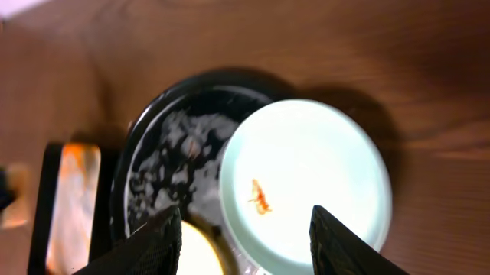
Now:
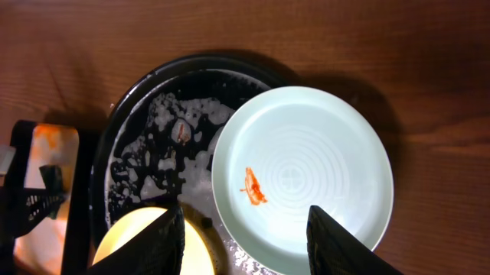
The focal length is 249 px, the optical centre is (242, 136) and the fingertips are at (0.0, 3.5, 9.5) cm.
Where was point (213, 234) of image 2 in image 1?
[223, 243]
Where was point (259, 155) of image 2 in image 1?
[264, 166]
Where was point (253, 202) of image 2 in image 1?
[259, 212]
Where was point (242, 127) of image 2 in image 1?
[246, 140]
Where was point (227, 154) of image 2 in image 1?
[234, 166]
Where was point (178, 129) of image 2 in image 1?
[189, 144]
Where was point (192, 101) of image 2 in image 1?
[201, 118]
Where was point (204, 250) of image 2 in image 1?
[214, 258]
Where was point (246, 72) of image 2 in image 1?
[248, 87]
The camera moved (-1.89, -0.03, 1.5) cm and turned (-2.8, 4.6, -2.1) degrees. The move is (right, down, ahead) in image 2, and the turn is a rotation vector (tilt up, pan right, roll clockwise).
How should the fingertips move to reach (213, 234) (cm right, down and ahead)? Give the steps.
Match in image 1: (223, 243)
Lens distortion: small, but there's too little parallax to triangulate reliably
Depth ≈ 30.5 cm
Right of the camera = (x − centre x) × depth / focal length = (213 − 242) × 30.5 / 249 = -3.6 cm
Down from the camera = (y − centre y) × depth / focal length = (234 − 136) × 30.5 / 249 = 12.0 cm
Offset = (right, down, depth) − fingertips = (-3.6, 12.0, 30.5) − (0.0, 3.5, 9.5) = (-3.6, 8.5, 21.0) cm
Would closing now pinch that exact spot? no
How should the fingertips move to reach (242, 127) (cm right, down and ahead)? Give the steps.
Match in image 1: (246, 140)
Lens distortion: small
Corrected for the turn = (246, 140) rotated by (2.8, -4.6, 2.1) degrees = (226, 128)
Disparity in x = 226 − 242 = -16 px
Pixels from centre = 226 − 242 = -16 px
Depth = (focal length × move right − pixels from centre × move ahead) / disparity = (249 × (-1.89) − (-16) × 1.5) / (-16) = (-470.61 − (-24)) / (-16) = -446.61 / (-16) = 27.9 cm
Right of the camera = (x − centre x) × depth / focal length = (242 − 242) × 27.9 / 249 = 0.0 cm
Down from the camera = (y − centre y) × depth / focal length = (127 − 136) × 27.9 / 249 = -1.0 cm
Offset = (right, down, depth) − fingertips = (0.0, -1.0, 27.9) − (0.0, 3.5, 9.5) = (0.0, -4.5, 18.4) cm
Would closing now pinch that exact spot? no
